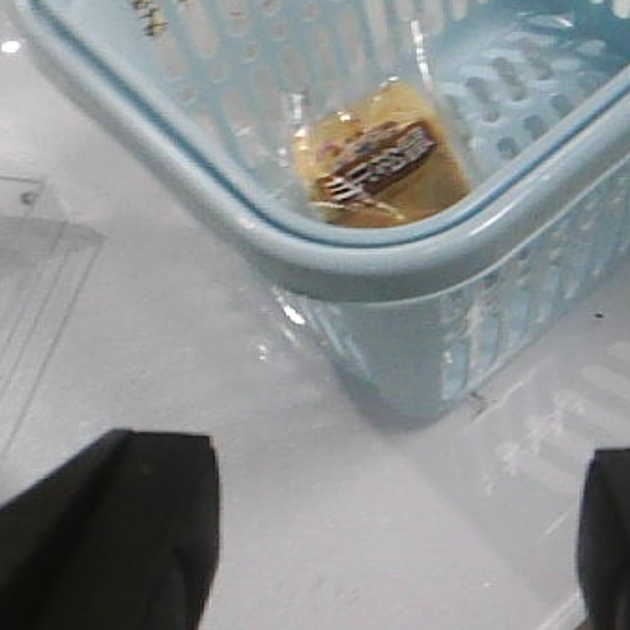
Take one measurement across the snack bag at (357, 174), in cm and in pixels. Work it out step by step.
Real size ≈ 6.9 cm
Endpoints: (309, 199), (444, 131)
Size in pixels = √((444 - 309)² + (199 - 131)²) = 151 px
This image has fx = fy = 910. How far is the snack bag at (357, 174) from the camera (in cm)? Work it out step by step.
Distance from the camera = focal length × real size / size in pixels = 910 × 6.9 / 151 = 41.6 cm
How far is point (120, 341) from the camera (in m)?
0.471
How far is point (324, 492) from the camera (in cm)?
41.9
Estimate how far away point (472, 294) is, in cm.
33.6
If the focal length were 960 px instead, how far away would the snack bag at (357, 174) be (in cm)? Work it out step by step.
Distance from the camera = focal length × real size / size in pixels = 960 × 6.9 / 151 = 43.9 cm
